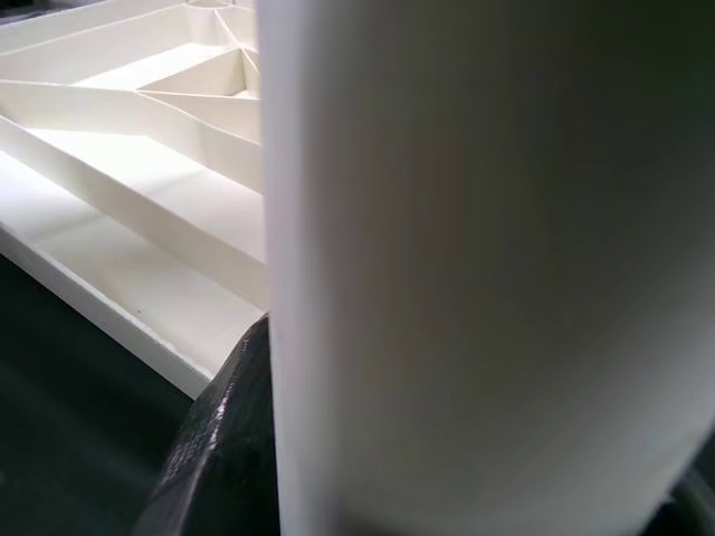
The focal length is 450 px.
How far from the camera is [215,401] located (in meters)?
0.063

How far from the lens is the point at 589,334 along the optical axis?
0.177 feet

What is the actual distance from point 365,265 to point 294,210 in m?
0.012

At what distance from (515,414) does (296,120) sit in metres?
0.046

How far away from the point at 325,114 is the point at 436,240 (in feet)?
0.064

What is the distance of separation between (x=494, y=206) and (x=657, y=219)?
0.018m

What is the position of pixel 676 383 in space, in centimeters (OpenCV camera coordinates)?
(4.3, 1.6, 6.1)

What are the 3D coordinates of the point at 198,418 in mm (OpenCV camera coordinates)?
(-23, 22, 63)

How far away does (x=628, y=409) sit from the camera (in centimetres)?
6.1

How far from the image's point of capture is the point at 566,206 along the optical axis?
1.88 inches

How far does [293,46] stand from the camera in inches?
2.08

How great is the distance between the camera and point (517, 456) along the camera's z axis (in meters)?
0.061

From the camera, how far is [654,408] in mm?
63

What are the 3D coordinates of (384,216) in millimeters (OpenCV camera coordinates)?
(3, -5, 52)

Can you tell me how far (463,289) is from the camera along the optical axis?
0.170 feet

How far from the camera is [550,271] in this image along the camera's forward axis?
51 millimetres

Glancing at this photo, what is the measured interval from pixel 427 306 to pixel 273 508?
36mm
